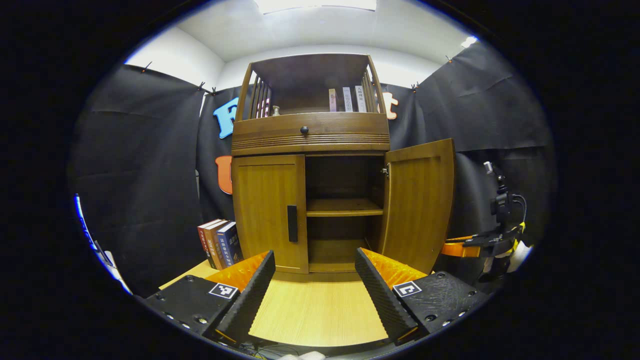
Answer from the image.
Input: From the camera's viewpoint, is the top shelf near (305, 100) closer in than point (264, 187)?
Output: No
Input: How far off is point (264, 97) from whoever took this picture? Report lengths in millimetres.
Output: Approximately 715 mm
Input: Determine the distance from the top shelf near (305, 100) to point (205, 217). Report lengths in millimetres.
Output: Approximately 1142 mm
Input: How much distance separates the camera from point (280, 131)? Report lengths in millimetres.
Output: Approximately 486 mm
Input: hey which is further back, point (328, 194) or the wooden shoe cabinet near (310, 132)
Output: Point (328, 194)
